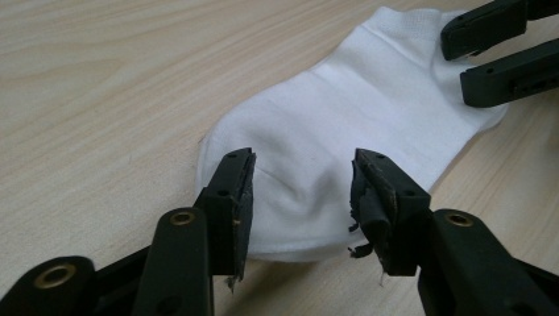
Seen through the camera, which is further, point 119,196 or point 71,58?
point 71,58

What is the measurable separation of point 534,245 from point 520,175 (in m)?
0.038

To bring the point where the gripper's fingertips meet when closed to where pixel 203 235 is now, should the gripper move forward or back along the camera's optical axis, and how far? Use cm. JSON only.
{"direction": "back", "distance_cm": 5.1}

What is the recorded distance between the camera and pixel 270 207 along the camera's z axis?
0.336 feet

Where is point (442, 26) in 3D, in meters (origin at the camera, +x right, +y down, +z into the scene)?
(0.099, -0.079, 0.170)

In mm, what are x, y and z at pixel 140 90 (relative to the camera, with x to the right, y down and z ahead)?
(-64, -31, 132)

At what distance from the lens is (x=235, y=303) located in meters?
0.096

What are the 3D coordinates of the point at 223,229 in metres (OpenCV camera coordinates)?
(-0.013, 0.017, 0.069)

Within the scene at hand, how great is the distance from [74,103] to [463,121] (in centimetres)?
18.7

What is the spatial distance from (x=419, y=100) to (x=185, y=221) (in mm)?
133

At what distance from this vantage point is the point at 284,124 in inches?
4.75

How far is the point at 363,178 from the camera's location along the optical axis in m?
0.087

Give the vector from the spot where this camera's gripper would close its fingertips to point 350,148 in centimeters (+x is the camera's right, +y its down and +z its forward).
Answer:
(2.1, -1.1, 1.3)

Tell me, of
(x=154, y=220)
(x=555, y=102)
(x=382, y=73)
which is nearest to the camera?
(x=154, y=220)

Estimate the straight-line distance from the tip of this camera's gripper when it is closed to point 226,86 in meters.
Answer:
0.063

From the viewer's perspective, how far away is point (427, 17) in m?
0.174

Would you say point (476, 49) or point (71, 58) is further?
point (476, 49)

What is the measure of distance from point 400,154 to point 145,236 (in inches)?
4.36

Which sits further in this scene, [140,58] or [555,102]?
[555,102]

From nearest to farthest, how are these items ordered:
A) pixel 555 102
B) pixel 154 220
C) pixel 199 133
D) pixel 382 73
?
pixel 154 220
pixel 199 133
pixel 382 73
pixel 555 102

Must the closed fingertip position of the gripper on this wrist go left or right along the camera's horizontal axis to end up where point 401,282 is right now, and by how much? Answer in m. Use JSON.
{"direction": "right", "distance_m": 0.036}

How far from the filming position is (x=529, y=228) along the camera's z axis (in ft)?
0.434

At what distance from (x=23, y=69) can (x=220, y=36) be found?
0.093 metres

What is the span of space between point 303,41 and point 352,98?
0.053 m

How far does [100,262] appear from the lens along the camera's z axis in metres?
0.094

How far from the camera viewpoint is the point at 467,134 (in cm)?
14.7

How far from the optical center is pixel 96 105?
123mm
